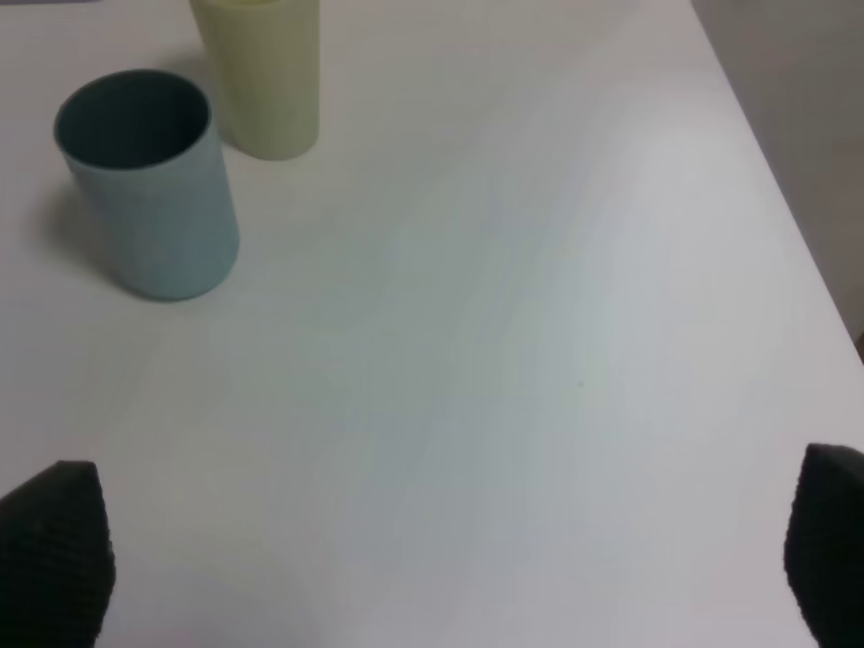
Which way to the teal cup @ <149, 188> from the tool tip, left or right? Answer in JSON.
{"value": "left"}

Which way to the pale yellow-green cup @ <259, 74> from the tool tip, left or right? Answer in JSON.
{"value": "left"}

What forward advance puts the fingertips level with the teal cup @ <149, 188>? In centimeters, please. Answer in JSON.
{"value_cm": 25.0}

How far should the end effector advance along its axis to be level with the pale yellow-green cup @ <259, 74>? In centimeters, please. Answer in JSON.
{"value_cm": 35.1}

